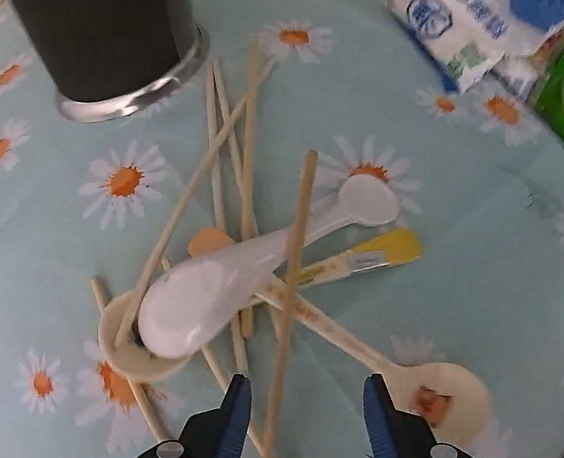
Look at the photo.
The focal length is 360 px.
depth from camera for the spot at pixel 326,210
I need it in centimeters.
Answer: The camera is 17.8 centimeters from the spot at pixel 326,210.
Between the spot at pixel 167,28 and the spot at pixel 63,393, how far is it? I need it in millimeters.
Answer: Close to 208 millimeters.
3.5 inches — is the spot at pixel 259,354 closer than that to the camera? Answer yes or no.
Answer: No
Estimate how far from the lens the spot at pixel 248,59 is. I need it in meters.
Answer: Depth: 0.228 meters.
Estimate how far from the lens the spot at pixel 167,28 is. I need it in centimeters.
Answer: 18.6 centimeters.
